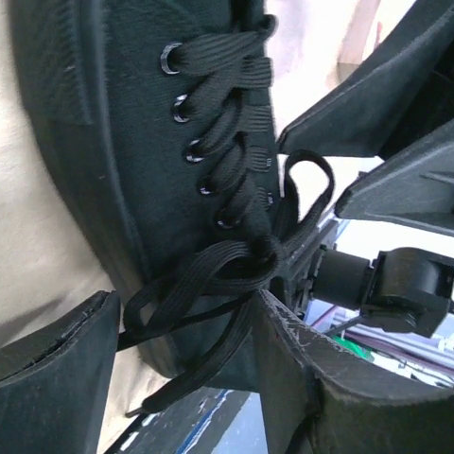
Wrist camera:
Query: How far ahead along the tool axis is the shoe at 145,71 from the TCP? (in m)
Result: 0.022 meters
